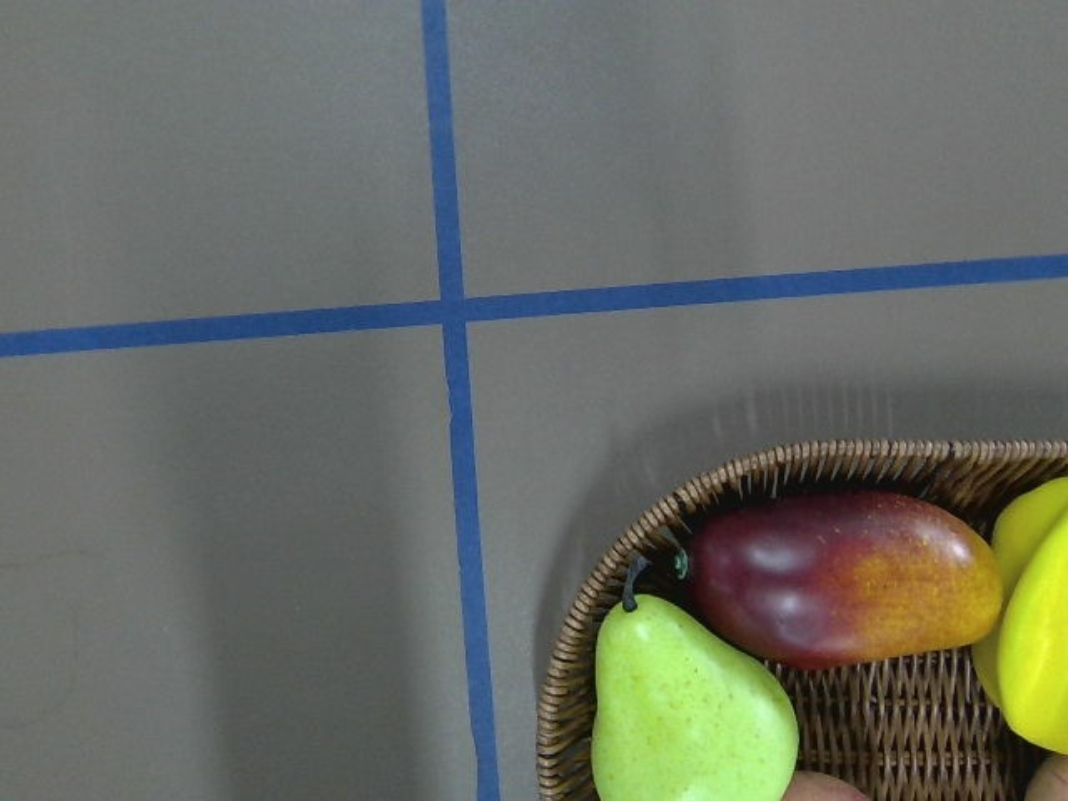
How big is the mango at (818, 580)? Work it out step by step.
Physical size ≈ 10.9 cm
Opposite edges: (694, 597), (993, 557)
Apparent size = sqrt((993 - 694)^2 + (597 - 557)^2) = 302 px
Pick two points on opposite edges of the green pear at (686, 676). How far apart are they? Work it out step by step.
Physical size ≈ 6.4 cm
Opposite edges: (594, 676), (773, 676)
Apparent size = 773 - 594 = 179 px
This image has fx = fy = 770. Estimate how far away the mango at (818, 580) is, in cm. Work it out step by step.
Depth = focal length * physical size / apparent size = 770 * 10.9 / 302 = 27.8 cm
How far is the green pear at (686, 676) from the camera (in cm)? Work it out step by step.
Depth = focal length * physical size / apparent size = 770 * 6.4 / 179 = 27.5 cm
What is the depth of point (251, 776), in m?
0.33
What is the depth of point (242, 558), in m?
0.33
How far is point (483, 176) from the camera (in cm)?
32.7
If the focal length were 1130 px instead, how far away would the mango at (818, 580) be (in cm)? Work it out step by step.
Depth = focal length * physical size / apparent size = 1130 * 10.9 / 302 = 40.8 cm
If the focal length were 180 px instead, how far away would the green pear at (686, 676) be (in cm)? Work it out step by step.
Depth = focal length * physical size / apparent size = 180 * 6.4 / 179 = 6.4 cm
